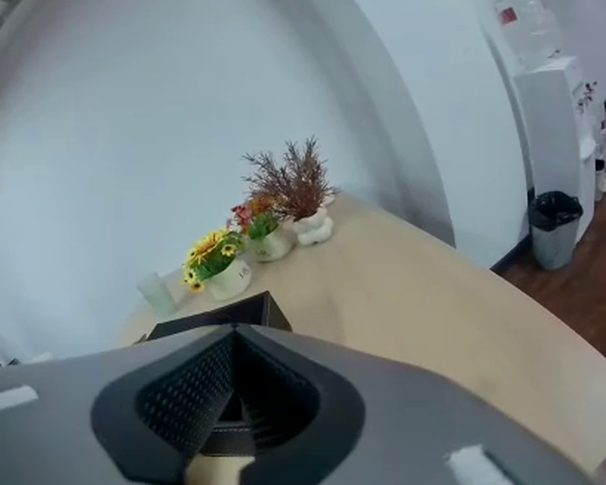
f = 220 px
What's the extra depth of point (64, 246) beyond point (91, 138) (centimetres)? 13.2 cm
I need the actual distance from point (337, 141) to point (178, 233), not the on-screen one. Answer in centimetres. 82.8 cm
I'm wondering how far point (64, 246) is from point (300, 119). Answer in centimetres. 142.6 cm
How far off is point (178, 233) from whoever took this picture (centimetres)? 91.6 cm
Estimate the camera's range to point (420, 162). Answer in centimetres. 85.1 cm
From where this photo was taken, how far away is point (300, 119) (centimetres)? 86.3 cm
